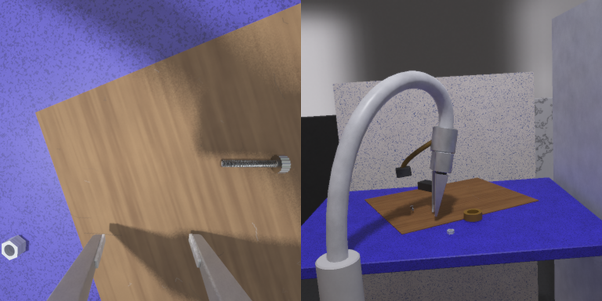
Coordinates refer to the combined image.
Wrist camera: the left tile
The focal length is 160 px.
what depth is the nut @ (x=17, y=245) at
I'd estimate 13.5 centimetres.
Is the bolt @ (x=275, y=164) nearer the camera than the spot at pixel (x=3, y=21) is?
Yes
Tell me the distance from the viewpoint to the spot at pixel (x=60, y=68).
12.5 centimetres, roughly.
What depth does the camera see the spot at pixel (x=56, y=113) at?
Somewhere near 12.6 centimetres.
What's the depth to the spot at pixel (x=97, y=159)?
It's about 12.5 centimetres away.
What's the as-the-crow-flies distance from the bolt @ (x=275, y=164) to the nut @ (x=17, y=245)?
Roughly 21.2 centimetres in a straight line.
